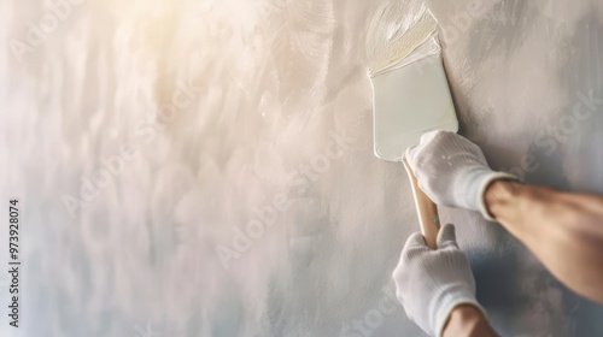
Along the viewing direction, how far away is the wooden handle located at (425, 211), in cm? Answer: 87.6 cm
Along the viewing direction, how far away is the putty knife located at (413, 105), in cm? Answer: 90.9 cm
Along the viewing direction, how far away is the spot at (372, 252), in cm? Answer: 93.4 cm
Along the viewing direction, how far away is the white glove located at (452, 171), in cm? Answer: 82.8 cm
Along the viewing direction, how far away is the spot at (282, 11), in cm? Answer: 106.8 cm
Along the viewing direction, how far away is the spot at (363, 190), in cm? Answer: 95.4 cm
